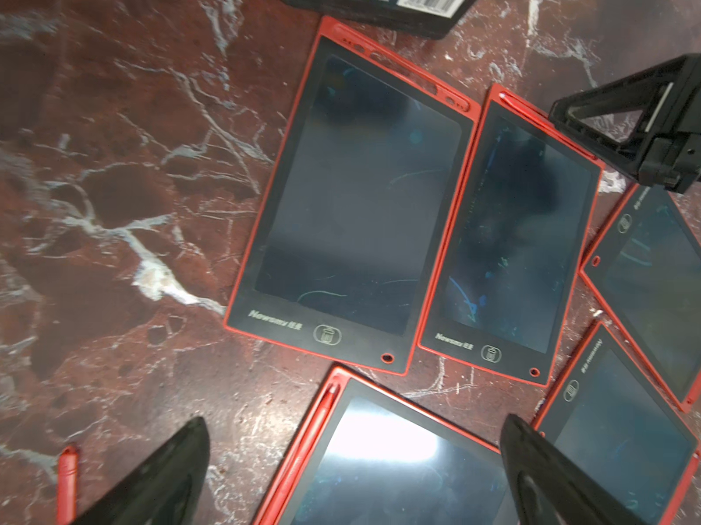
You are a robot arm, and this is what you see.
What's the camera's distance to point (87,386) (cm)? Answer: 18.3 cm
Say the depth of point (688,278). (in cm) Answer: 32.4 cm
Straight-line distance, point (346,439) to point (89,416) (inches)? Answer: 6.6 in
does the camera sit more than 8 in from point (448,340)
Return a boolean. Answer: True
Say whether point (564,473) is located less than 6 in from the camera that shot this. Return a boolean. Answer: True
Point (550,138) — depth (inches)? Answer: 10.7 in
